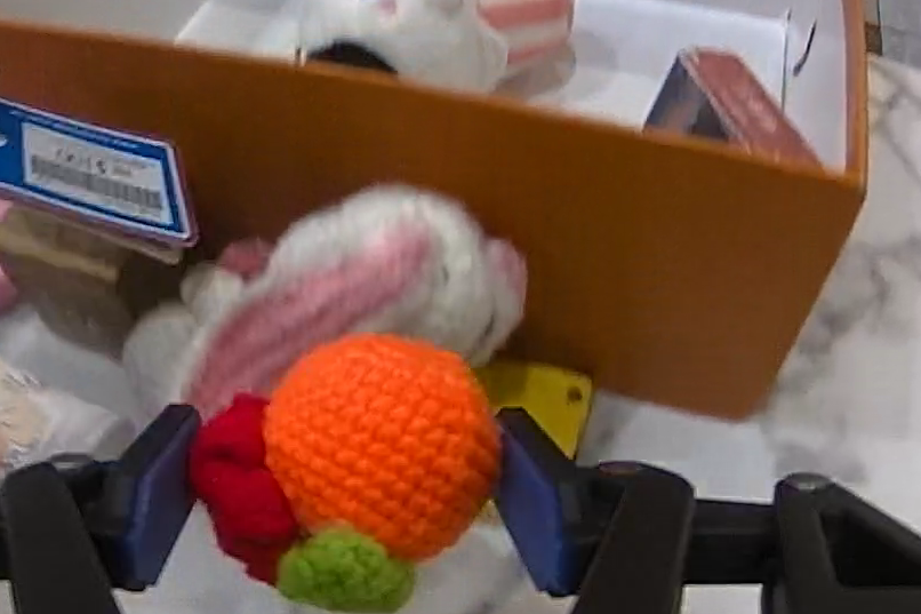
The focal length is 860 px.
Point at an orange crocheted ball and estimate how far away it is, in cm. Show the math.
Pixel: (383, 441)
Endpoints: (267, 407), (496, 475)
Span in the image = √((496 − 267)² + (475 − 407)²) = 239 px
Actual span ≈ 3.6 cm
Depth = focal length × actual span ÷ span in the image = 860 × 3.6 ÷ 239 = 13.0 cm
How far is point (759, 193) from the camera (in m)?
0.178
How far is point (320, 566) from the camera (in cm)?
11.3
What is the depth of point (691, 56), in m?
0.234
